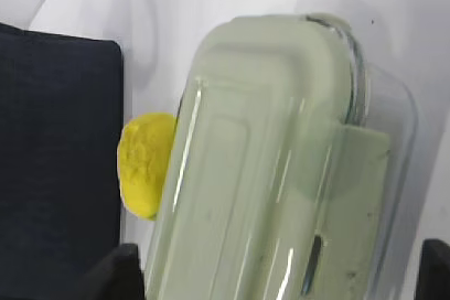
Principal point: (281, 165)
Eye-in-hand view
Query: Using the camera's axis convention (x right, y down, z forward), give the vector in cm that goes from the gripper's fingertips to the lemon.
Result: (-7.5, -2.7, 18.6)
